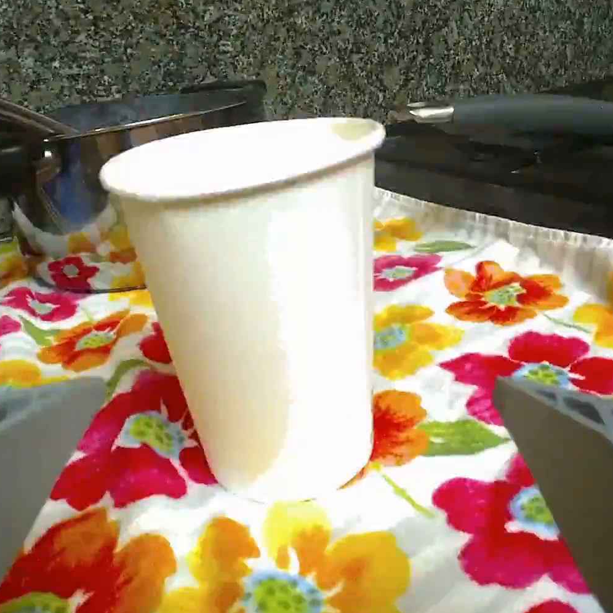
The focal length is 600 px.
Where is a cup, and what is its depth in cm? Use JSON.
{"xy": [250, 220], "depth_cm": 14.3}
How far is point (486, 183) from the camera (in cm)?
44.8
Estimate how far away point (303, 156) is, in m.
0.200
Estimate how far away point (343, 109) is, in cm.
72.5
